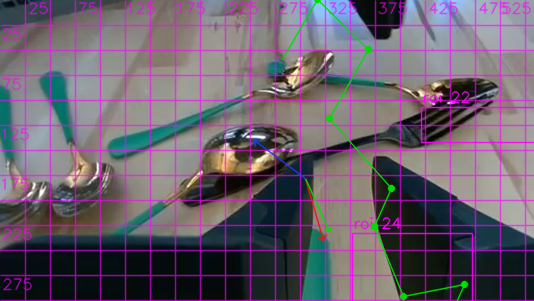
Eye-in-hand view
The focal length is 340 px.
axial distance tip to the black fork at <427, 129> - 11.6 cm.
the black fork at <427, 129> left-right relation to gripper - Right.
